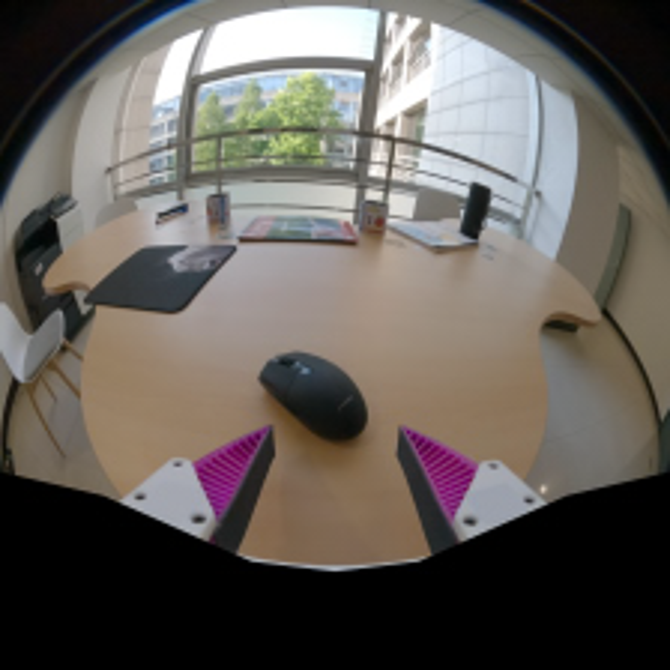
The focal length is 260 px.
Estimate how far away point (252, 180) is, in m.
1.689
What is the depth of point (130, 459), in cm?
16.1
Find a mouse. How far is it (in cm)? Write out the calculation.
Position in the image: (318, 393)
Edges: (296, 415), (339, 372)
Apparent span = sqrt((339 - 296)**2 + (415 - 372)**2) = 61 px
True span ~ 5.1 cm
Depth = focal length * true span / apparent span = 260 * 5.1 / 61 = 21.7 cm
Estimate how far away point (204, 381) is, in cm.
24.8
